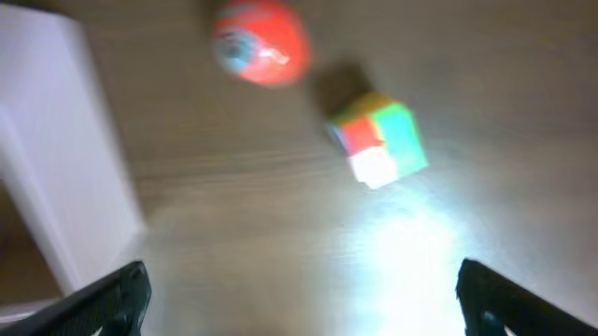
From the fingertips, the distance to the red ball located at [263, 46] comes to 0.16 m.
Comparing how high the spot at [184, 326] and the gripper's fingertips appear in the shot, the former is lower.
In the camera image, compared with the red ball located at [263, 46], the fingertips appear lower.
